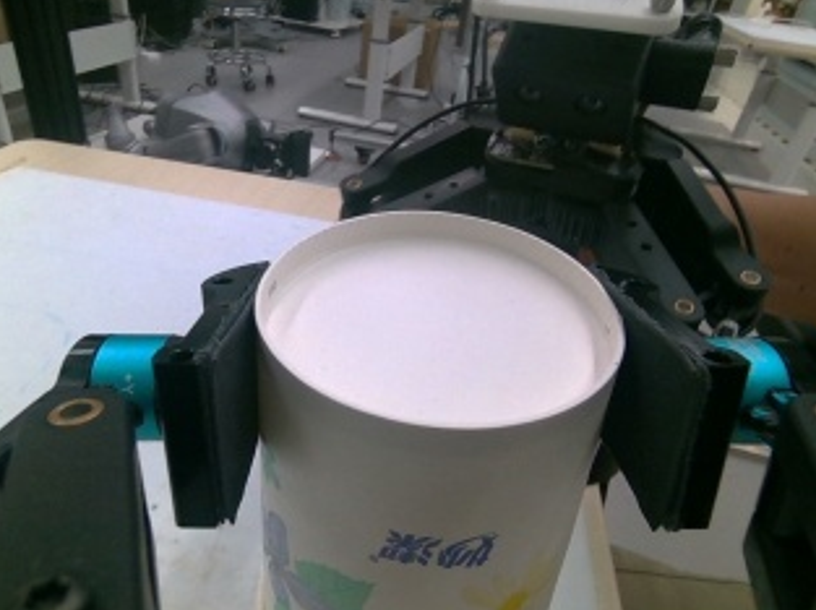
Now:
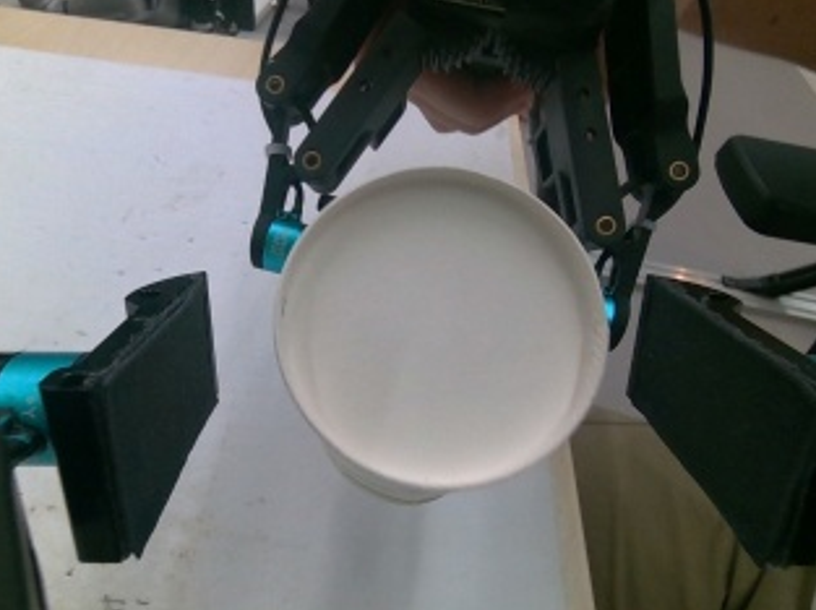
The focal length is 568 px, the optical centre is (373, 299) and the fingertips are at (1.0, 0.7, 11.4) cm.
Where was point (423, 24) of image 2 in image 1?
[481, 179]
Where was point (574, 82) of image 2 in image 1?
[621, 219]
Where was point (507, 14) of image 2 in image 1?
[555, 172]
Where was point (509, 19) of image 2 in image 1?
[555, 178]
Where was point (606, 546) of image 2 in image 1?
out of view
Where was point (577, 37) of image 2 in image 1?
[613, 193]
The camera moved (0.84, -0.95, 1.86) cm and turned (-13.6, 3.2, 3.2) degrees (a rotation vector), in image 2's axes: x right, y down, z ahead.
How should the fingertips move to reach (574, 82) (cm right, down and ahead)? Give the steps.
Match in image 1: (621, 219)
Lens distortion: small, but there's too little parallax to triangulate reliably
Estimated depth: about 14.6 cm
Right of the camera = (x - centre x) * depth / focal length = (574 - 373) * 14.6 / 568 = 5.2 cm
Down from the camera = (y - centre y) * depth / focal length = (82 - 299) * 14.6 / 568 = -5.6 cm
From the fingertips = (right, down, depth) - fingertips = (5.2, -5.6, 14.6) - (1.0, 0.7, 11.4) = (4.2, -6.3, 3.2) cm
Between the fingers? no
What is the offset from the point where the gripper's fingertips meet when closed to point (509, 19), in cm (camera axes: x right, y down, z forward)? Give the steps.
Match in image 1: (555, 178)
Lens distortion: small
Without the rotation = (555, 178) rotated by (13.6, -3.2, -3.2) degrees = (523, 20)
Parallax in x = 523 - 509 = 14 px
Pixels from centre = 523 - 373 = 150 px
Depth = (focal length * move right - pixels from centre * move ahead) / parallax = (568 * 0.84 - 150 * 1.86) / 14 = (477.12 - 279) / 14 = 198.12 / 14 = 14.2 cm
Right of the camera = (x - centre x) * depth / focal length = (509 - 373) * 14.2 / 568 = 3.4 cm
Down from the camera = (y - centre y) * depth / focal length = (19 - 299) * 14.2 / 568 = -7.0 cm
From the fingertips = (right, down, depth) - fingertips = (3.4, -7.0, 14.2) - (1.0, 0.7, 11.4) = (2.4, -7.7, 2.8) cm
Between the fingers? no
